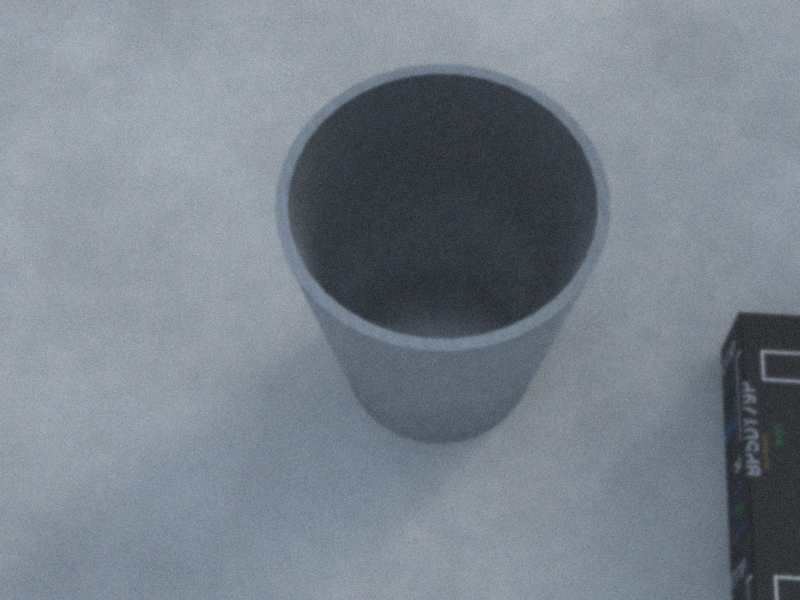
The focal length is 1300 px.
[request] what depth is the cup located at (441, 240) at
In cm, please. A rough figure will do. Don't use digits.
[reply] Thirty-eight centimetres.
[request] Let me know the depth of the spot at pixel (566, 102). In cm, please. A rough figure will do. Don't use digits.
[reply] Forty-three centimetres.
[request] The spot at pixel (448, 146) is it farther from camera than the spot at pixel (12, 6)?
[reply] No.
